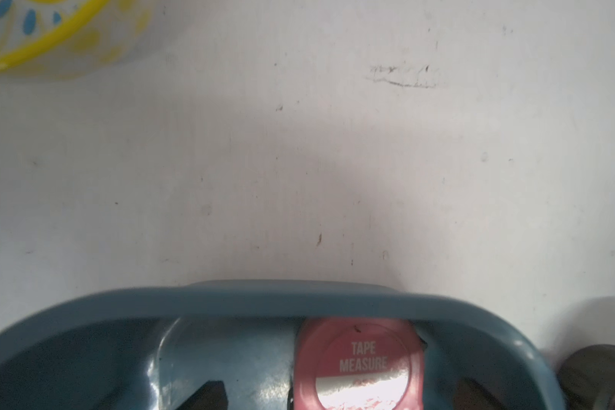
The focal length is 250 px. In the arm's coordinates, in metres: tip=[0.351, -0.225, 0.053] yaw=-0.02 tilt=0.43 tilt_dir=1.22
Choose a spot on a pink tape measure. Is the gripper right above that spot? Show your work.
Pink tape measure: pixel (360, 373)
Going straight down, the gripper lands at: (322, 378)
Gap right in the picture ~ 0.015 m
Gap up in the picture ~ 0.001 m
Picture right, in the arm's axes = (cos(yaw), sin(yaw)) = (cos(-0.02), sin(-0.02)) = (1.000, -0.020)
Picture up, in the arm's axes = (-sin(yaw), cos(yaw)) = (0.020, 1.000)
Move = gap right * picture right + gap up * picture up = 0.015 * (1.000, -0.020) + 0.001 * (0.020, 1.000) = (0.015, 0.001) m
Target = tip + move = (0.351, -0.225) + (0.015, 0.001) = (0.366, -0.224) m
Length of the move = sqrt(0.015**2 + 0.001**2) = 0.015 m
Lined up (within 0.02 m)? 0.015 < 0.02, so yes
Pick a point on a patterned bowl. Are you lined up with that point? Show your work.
Patterned bowl: pixel (19, 32)
Going straight down, the gripper lands at: (322, 378)
Gap right in the picture ~ -0.104 m
Gap up in the picture ~ 0.118 m
Picture right, in the arm's axes = (cos(yaw), sin(yaw)) = (cos(-0.02), sin(-0.02)) = (1.000, -0.020)
Picture up, in the arm's axes = (-sin(yaw), cos(yaw)) = (0.020, 1.000)
Move = gap right * picture right + gap up * picture up = -0.104 * (1.000, -0.020) + 0.118 * (0.020, 1.000) = (-0.102, 0.120) m
Target = tip + move = (0.351, -0.225) + (-0.102, 0.120) = (0.249, -0.105) m
Length of the move = sqrt((-0.102)**2 + 0.120**2) = 0.157 m
Lined up (within 0.02 m)? 0.157 >= 0.02, so no
